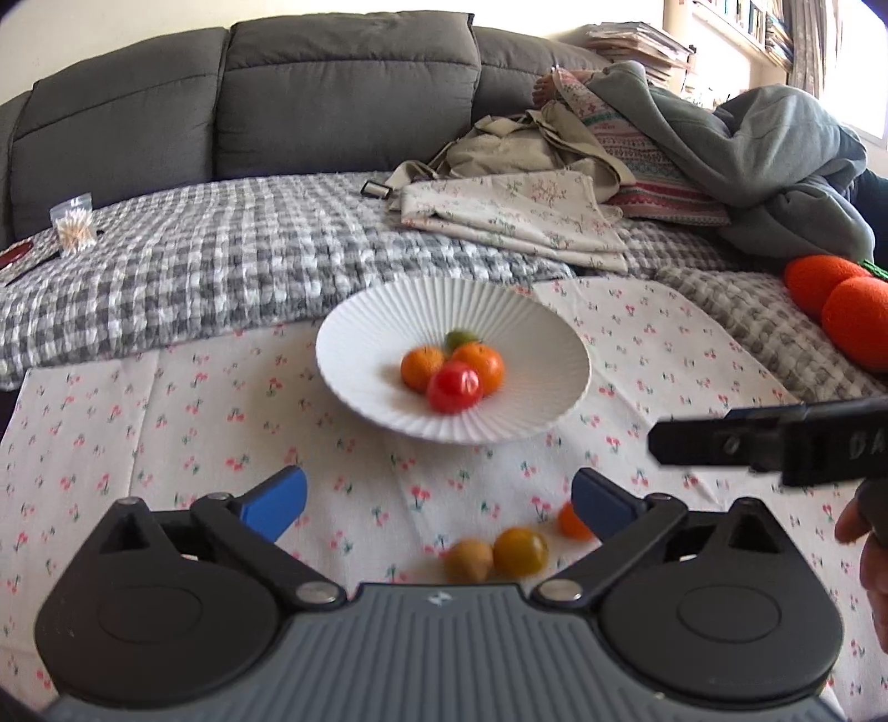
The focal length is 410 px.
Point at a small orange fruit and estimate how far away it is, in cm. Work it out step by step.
Position in the image: (423, 362)
Endpoints: (407, 385), (432, 346)
Size in the image = √((432 - 407)² + (385 - 346)²) = 46 px
Physical size ≈ 3.6 cm
Depth = focal length × physical size / size in the image = 410 × 3.6 / 46 = 32.1 cm
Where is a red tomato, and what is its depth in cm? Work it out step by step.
Position in the image: (454, 389)
Endpoints: (428, 399), (477, 375)
Size in the image = √((477 - 428)² + (399 - 375)²) = 55 px
Physical size ≈ 3.7 cm
Depth = focal length × physical size / size in the image = 410 × 3.7 / 55 = 27.6 cm
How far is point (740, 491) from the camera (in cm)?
25.1
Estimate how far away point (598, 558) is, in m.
0.07
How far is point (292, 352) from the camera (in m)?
0.35
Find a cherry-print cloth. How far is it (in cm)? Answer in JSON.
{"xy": [167, 427], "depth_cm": 27.1}
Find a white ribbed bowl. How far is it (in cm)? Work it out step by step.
Position in the image: (365, 339)
Endpoints: (315, 345), (589, 376)
Size in the image = √((589 - 315)² + (376 - 345)²) = 276 px
Physical size ≈ 20.6 cm
Depth = focal length × physical size / size in the image = 410 × 20.6 / 276 = 30.6 cm
